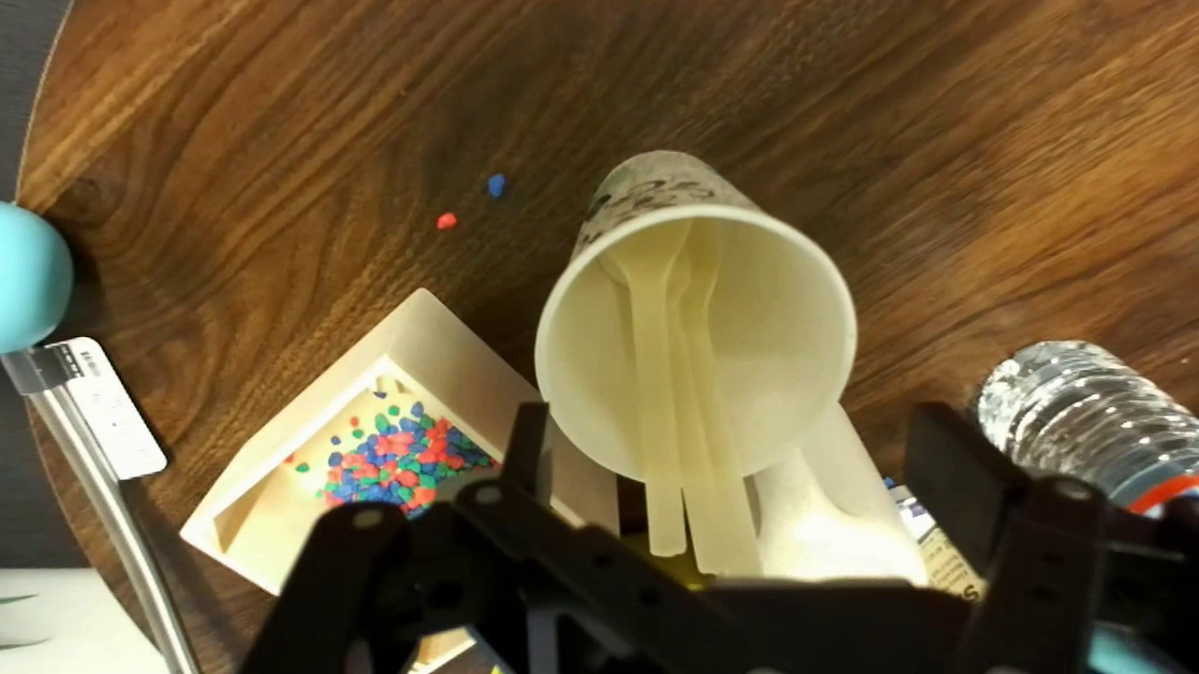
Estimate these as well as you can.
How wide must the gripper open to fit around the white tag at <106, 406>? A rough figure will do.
1 in

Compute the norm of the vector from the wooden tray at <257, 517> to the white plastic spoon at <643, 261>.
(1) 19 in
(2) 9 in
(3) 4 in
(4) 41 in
2

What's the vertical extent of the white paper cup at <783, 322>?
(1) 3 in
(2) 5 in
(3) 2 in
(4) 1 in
2

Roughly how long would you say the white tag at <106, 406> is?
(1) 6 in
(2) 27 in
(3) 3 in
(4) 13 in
3

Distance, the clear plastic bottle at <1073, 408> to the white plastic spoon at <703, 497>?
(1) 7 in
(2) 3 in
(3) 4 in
1

